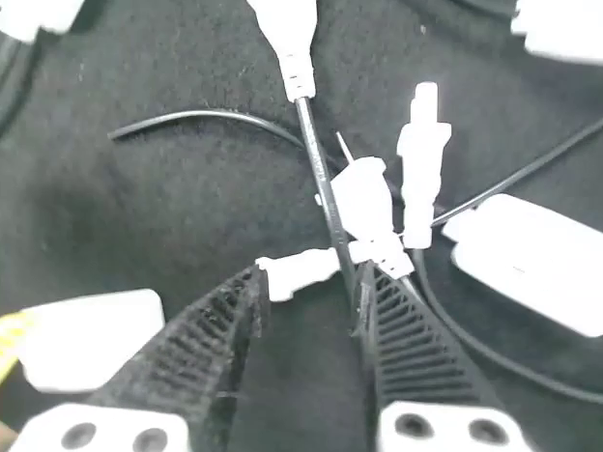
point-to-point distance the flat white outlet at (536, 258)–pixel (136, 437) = 12.1 cm
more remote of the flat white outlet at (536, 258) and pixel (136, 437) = the flat white outlet at (536, 258)
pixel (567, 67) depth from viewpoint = 14.6 cm
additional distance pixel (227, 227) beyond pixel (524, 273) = 2.7 cm
